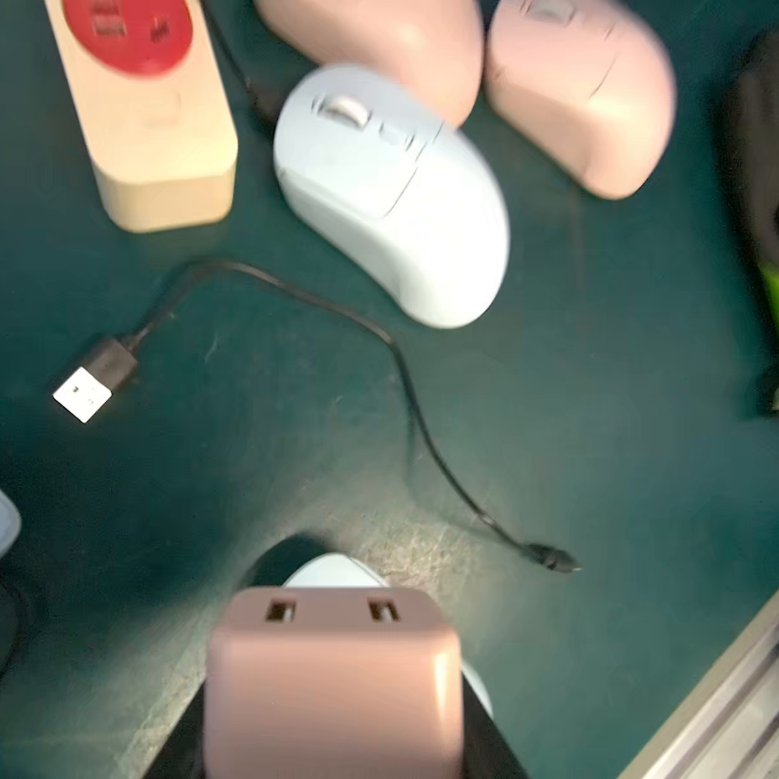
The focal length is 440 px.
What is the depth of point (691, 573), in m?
0.23
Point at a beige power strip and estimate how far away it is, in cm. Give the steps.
Pixel: (136, 47)
Edge pixels: (80, 124), (222, 85)
Size in the image = sqrt((222 - 80)^2 + (124 - 85)^2) = 147 px
Actual size ≈ 4.5 cm
Depth = focal length * actual size / size in the image = 440 * 4.5 / 147 = 13.5 cm
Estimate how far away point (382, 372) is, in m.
0.18
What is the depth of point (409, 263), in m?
0.16
